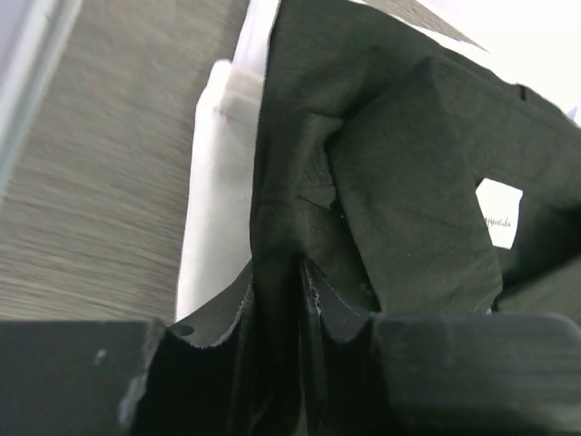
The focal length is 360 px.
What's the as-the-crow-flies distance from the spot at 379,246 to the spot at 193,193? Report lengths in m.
Around 0.085 m
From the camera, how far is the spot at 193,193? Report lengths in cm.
Around 15.7 cm
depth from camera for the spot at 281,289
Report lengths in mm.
Around 125 mm
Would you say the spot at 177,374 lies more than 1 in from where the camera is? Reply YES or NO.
YES
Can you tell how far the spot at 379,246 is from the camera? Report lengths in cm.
Around 15.8 cm
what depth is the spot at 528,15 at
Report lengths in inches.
Around 8.2 in
